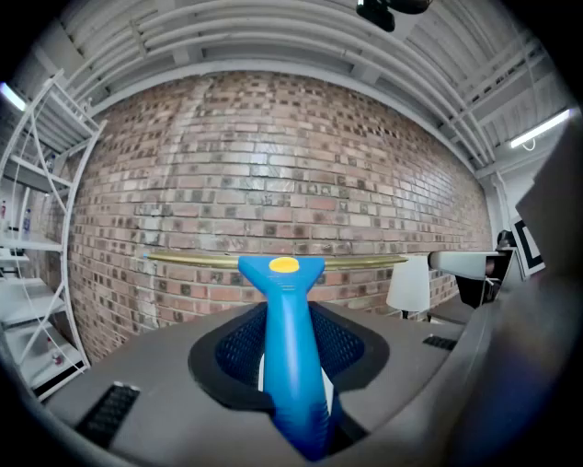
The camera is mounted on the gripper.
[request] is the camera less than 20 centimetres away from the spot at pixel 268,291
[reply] Yes.
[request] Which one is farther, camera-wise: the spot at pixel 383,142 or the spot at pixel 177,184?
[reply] The spot at pixel 383,142.
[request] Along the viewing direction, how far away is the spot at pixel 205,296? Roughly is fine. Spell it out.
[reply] Forty-five centimetres.
